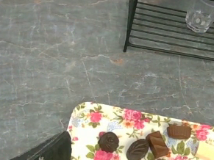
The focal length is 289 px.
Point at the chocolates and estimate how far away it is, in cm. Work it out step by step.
Location: (137, 149)
Opposite edges: (128, 159), (147, 140)
Size in pixels = sqrt((147 - 128)^2 + (159 - 140)^2) = 27 px
Physical size: about 3.8 cm
Depth = focal length * physical size / size in pixels = 289 * 3.8 / 27 = 40.7 cm
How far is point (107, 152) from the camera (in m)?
0.397
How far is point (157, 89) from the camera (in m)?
0.466
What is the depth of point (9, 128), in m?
0.389
